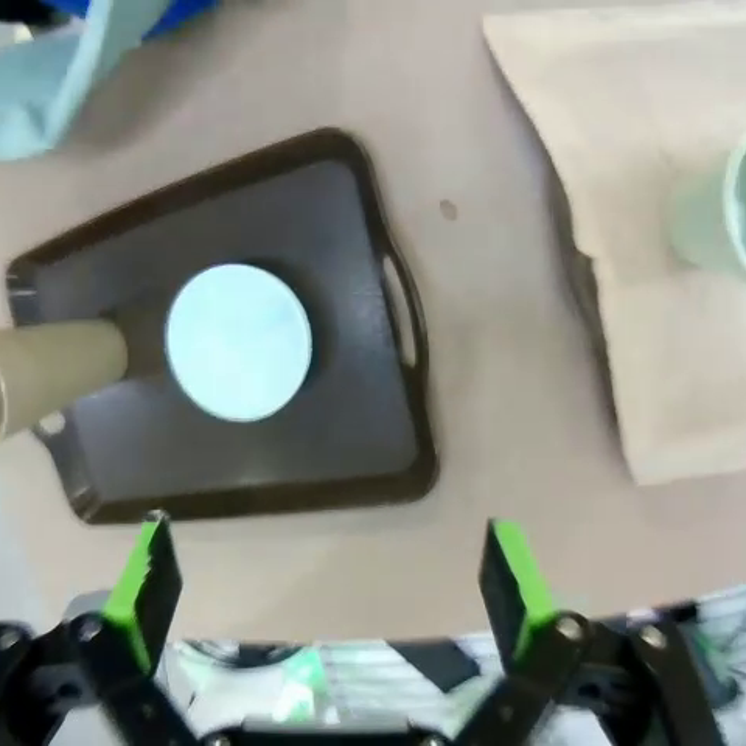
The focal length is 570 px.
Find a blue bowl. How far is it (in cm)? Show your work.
Pixel: (240, 344)
Edge pixels: (238, 264), (238, 421)
Size in the image = 421 - 264 = 157 px
Actual size ≈ 11.7 cm
Distance from the camera = focal length · actual size / size in the image = 570 · 11.7 / 157 = 42.5 cm
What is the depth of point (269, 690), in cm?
68.2
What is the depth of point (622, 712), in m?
0.095
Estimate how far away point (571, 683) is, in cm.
10.0
